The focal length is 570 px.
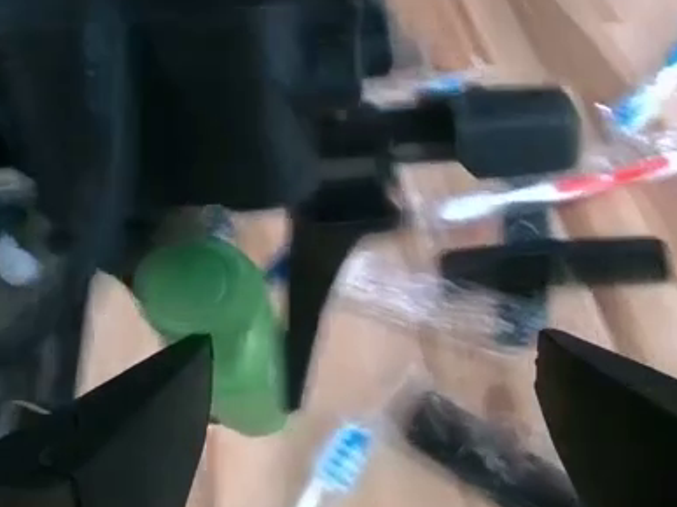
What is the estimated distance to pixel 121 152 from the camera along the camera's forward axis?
0.088 m

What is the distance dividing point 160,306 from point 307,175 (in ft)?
0.158

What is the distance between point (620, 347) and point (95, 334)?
32.2 cm

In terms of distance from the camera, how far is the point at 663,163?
347 mm

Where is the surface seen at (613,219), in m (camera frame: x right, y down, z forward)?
(0.163, -0.020, 0.339)

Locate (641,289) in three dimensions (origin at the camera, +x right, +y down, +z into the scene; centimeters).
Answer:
(16.6, 2.0, 31.2)

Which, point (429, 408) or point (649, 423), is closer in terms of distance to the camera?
point (649, 423)

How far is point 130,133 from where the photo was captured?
88mm

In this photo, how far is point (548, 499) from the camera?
10.32 inches

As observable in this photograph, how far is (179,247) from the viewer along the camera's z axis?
5.00 inches

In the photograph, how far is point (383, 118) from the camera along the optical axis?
0.478ft

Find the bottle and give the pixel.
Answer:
(217,333)

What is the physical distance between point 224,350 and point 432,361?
0.210 meters

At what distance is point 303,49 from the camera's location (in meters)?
0.083

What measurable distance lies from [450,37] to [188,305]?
1.336 feet

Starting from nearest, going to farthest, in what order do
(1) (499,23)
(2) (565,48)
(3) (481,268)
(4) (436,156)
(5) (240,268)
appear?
(5) (240,268) < (4) (436,156) < (3) (481,268) < (2) (565,48) < (1) (499,23)

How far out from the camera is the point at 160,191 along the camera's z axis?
0.312 feet

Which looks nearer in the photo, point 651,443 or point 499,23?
point 651,443
